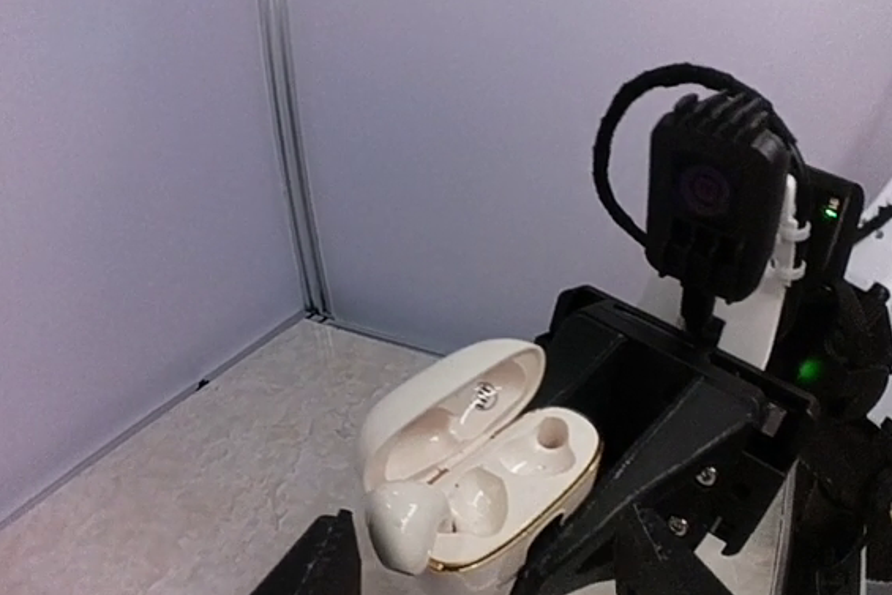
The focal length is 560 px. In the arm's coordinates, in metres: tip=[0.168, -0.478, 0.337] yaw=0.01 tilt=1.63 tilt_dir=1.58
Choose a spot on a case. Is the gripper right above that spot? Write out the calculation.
Case: pixel (517, 474)
Going straight down, the gripper lands at: (486, 549)
Offset right in the image ≈ 0.006 m
Offset up in the image ≈ 0.019 m
Image right, in the arm's axes = (cos(yaw), sin(yaw)) = (cos(0.01), sin(0.01)) = (1.000, 0.010)
Image up, in the arm's axes = (-sin(yaw), cos(yaw)) = (-0.010, 1.000)
Move = offset right * image right + offset up * image up = 0.006 * (1.000, 0.010) + 0.019 * (-0.010, 1.000) = (0.006, 0.019) m
Goal = tip + move = (0.168, -0.478) + (0.006, 0.019) = (0.174, -0.459) m
Length of the move = sqrt(0.006^2 + 0.019^2) = 0.01992 m
Lined up (within 0.02 m)? 0.01992 < 0.02, so yes
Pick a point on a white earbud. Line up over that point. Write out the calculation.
White earbud: pixel (400, 524)
Going straight down, the gripper lands at: (486, 549)
Offset right in the image ≈ -0.015 m
Offset up in the image ≈ 0.000 m
Image right, in the arm's axes = (cos(yaw), sin(yaw)) = (cos(0.01), sin(0.01)) = (1.000, 0.010)
Image up, in the arm's axes = (-sin(yaw), cos(yaw)) = (-0.010, 1.000)
Move = offset right * image right + offset up * image up = -0.015 * (1.000, 0.010) + 0.000 * (-0.010, 1.000) = (-0.015, 0.000) m
Goal = tip + move = (0.168, -0.478) + (-0.015, 0.000) = (0.153, -0.478) m
Length of the move = sqrt((-0.015)^2 + 0.000^2) = 0.015 m
Lined up before the move (within 0.02 m)? 0.015 < 0.02, so yes
